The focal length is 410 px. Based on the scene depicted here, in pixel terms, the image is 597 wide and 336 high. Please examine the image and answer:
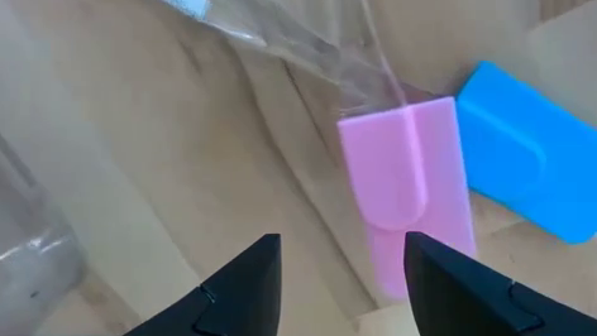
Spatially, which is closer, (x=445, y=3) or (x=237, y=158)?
(x=445, y=3)

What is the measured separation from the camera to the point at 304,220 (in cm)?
14.2

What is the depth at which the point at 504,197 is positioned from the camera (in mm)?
120

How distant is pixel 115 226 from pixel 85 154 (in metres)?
0.03

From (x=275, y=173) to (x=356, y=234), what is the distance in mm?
34

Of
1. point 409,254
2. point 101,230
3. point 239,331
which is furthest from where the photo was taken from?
point 101,230

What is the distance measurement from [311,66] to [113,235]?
10.0 cm

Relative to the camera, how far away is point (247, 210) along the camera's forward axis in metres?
0.14

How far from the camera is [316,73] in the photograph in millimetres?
123

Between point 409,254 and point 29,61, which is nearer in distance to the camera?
point 409,254

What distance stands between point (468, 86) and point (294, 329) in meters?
0.11

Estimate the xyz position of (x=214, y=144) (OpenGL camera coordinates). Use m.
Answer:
(-0.028, 0.008, -0.138)

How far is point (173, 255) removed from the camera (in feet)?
0.52

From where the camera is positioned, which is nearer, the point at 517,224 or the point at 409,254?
the point at 409,254

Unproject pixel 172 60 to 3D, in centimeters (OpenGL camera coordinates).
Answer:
(-3.9, 3.3, -13.1)

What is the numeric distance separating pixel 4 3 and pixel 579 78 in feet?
0.57

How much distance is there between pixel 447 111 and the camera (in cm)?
10.8

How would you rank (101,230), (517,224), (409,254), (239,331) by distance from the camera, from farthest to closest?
(101,230)
(517,224)
(409,254)
(239,331)

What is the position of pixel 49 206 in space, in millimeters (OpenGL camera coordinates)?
(-95, -15, -159)

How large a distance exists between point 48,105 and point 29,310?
0.10m

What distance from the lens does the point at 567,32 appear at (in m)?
0.11

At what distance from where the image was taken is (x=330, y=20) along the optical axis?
118 mm

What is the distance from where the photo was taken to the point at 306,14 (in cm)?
11.8
